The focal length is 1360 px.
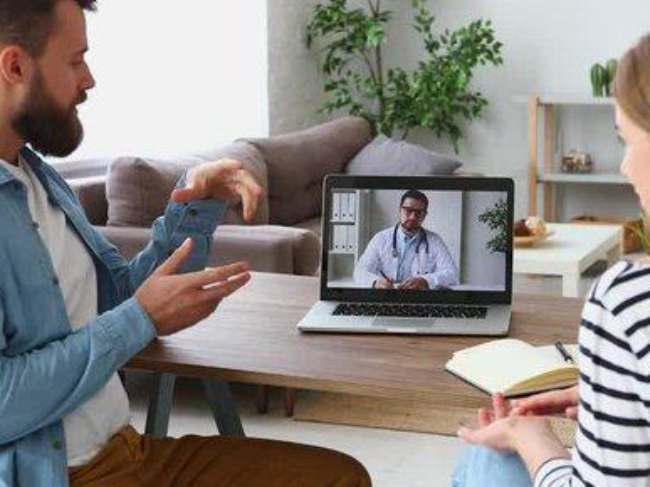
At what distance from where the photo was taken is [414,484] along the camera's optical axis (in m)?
3.53

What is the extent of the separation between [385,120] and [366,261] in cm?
401

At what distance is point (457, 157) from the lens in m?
6.74

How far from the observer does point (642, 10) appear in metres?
6.25

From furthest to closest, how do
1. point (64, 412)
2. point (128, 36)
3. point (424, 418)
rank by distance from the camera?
point (128, 36)
point (424, 418)
point (64, 412)

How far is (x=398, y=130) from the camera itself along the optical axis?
21.7 ft

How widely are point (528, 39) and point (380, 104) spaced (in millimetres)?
775

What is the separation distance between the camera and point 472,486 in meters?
1.77

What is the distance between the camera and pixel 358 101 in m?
6.74

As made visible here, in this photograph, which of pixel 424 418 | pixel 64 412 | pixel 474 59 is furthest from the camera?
pixel 474 59

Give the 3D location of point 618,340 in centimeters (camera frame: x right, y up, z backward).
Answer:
(30, -10, -137)

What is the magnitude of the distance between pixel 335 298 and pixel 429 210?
224 millimetres

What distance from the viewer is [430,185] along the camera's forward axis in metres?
2.38

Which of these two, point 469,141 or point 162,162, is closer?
point 162,162

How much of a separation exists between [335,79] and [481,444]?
5.06 metres

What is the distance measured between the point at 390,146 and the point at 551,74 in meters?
1.27

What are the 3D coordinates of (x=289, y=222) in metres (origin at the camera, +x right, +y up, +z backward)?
(-0.13, 0.08, -5.16)

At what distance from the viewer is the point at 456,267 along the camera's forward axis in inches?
93.1

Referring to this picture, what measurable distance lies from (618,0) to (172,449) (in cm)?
466

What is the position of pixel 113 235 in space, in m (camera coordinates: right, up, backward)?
(-0.63, 0.02, -4.09)

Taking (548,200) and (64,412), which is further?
(548,200)

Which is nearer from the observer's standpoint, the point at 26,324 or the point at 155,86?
the point at 26,324

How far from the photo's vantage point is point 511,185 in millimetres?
2370
